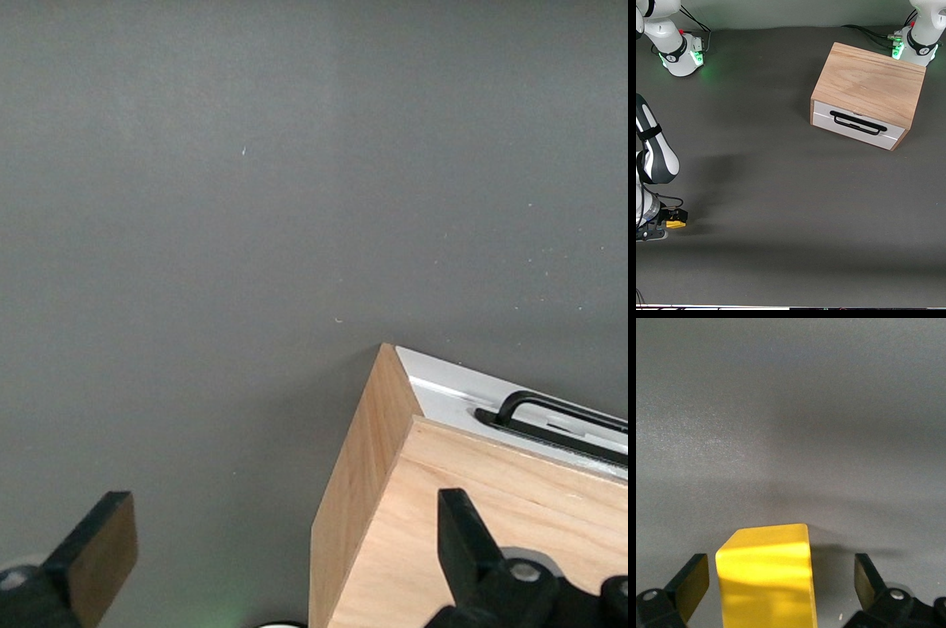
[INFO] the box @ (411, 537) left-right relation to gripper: Right
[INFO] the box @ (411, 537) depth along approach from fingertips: 23.1cm
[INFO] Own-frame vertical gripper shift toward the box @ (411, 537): Down
